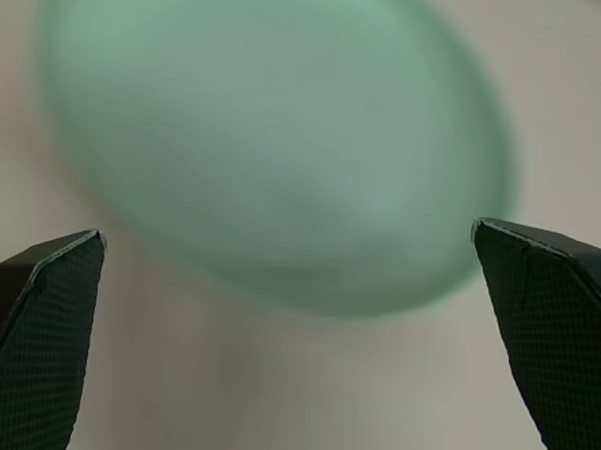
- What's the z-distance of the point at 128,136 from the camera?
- 18.0 cm
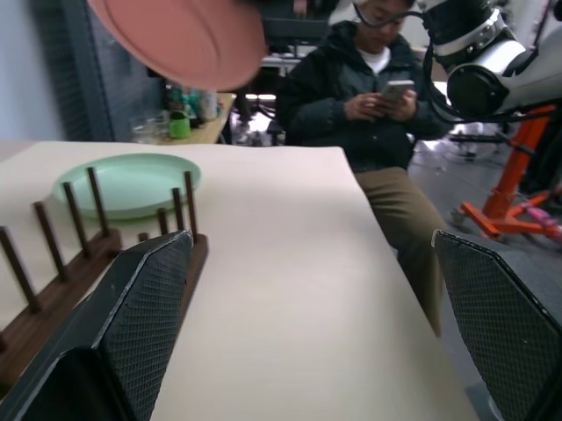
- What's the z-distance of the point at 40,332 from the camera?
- 26.4 cm
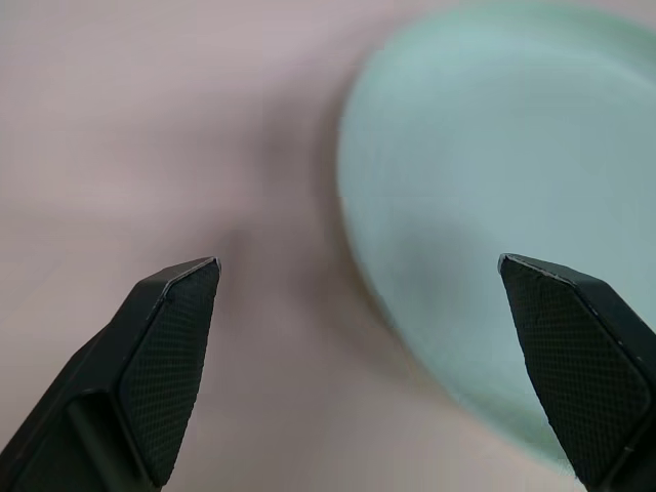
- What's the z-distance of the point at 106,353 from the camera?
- 6.2 cm
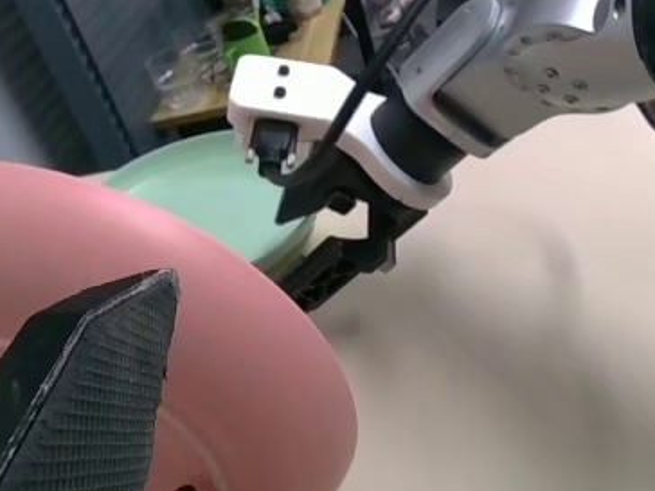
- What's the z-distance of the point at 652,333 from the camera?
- 33.5 cm
